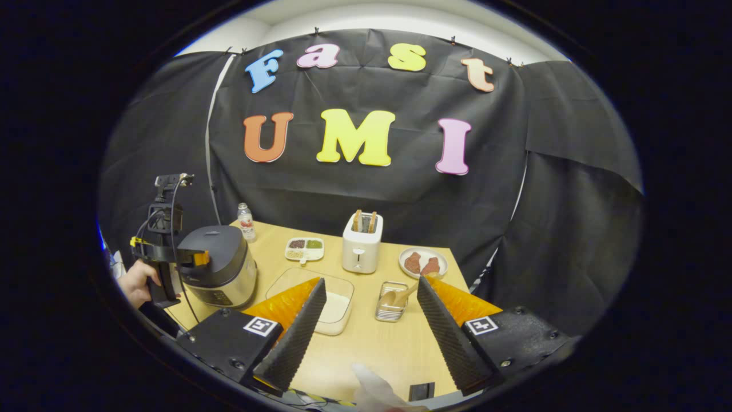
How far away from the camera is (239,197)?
35.29 inches

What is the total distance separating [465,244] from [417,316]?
2.102 ft

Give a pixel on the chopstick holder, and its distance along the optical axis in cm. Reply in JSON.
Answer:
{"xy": [390, 316], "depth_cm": 41.7}

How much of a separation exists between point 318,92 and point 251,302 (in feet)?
3.43

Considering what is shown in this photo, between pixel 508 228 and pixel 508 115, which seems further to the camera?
pixel 508 228

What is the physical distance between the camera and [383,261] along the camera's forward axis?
27.40 inches

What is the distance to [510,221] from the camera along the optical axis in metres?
0.82

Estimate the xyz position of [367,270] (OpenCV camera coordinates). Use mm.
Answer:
(-1, 239, 610)

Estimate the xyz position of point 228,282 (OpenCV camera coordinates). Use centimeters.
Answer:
(-33.1, 19.7, 30.9)

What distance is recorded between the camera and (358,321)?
0.42 metres

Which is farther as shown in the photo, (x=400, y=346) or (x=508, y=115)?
(x=508, y=115)

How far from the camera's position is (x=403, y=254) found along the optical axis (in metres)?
0.73

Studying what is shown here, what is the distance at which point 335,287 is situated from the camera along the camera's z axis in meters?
0.53

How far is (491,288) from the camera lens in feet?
2.79

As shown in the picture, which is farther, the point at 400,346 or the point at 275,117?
the point at 275,117

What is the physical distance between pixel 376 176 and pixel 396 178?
0.10 metres

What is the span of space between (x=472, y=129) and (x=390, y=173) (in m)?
0.49

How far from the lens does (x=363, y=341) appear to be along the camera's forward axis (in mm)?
351
